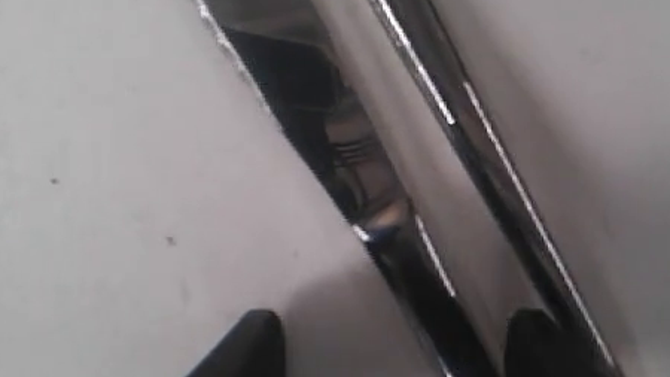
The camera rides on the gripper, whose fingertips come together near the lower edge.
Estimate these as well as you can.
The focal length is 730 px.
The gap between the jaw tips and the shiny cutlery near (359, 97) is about 4 cm.
